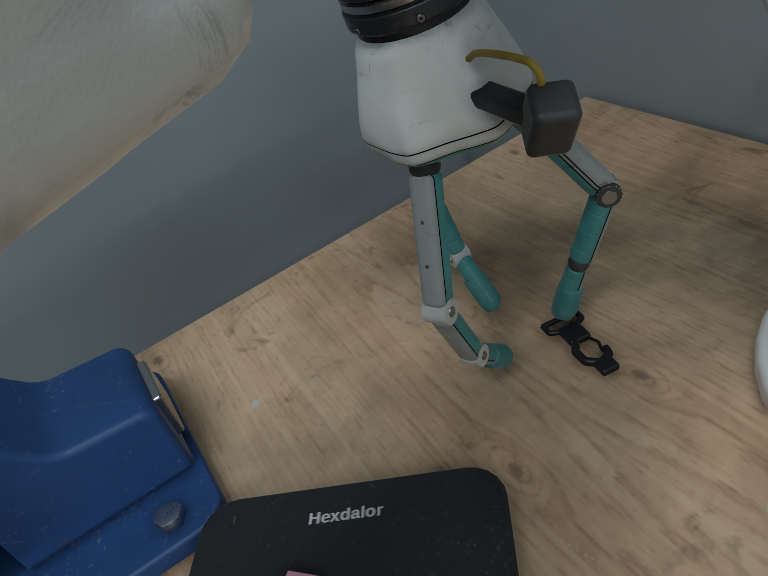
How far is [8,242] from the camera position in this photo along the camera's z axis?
54mm

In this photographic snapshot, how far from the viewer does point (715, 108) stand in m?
0.56

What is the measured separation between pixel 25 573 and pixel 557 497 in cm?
30.3

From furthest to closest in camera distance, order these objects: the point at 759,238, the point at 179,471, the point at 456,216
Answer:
the point at 456,216 → the point at 759,238 → the point at 179,471

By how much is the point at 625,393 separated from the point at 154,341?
61.5cm

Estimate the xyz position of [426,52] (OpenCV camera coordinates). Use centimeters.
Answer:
(1.8, -9.8, 27.3)

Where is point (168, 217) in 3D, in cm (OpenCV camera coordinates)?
(-25.1, -8.2, 76.5)

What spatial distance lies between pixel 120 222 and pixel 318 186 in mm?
247

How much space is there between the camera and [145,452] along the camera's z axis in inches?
14.97

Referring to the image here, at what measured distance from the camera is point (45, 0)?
0.05 meters

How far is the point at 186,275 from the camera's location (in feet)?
2.65

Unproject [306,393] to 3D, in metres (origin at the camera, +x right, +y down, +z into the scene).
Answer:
(-0.053, 0.072, 0.450)

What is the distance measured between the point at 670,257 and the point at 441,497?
0.25 metres

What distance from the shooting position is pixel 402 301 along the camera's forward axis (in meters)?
0.50

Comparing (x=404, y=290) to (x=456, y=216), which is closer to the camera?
(x=404, y=290)

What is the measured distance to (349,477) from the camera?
386 mm

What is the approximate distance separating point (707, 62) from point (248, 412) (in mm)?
462

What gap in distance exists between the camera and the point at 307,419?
43.1 cm

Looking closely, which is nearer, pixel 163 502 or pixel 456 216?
pixel 163 502

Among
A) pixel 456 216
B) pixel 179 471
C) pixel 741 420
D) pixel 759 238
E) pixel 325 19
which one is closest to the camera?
pixel 741 420

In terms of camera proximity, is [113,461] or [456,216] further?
[456,216]

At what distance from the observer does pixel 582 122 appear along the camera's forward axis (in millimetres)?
639

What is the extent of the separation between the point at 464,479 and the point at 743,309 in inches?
8.24
